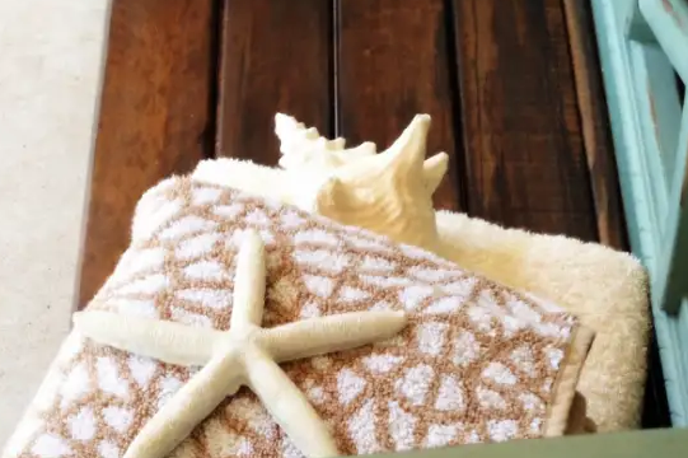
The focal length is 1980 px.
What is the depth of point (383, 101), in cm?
149.7
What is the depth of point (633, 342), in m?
1.33
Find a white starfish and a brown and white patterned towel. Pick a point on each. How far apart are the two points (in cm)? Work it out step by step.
White starfish: at (237, 361), depth ≈ 109.1 cm
Brown and white patterned towel: at (355, 396), depth ≈ 109.6 cm
Gap across the image ≈ 6.7 cm
Depth gap = 109.6 - 109.1 = 0.5 cm
Distance = √(gap across the image² + depth gap²) = √(6.7² + 0.5²) = 6.7 cm
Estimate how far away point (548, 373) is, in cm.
112.6
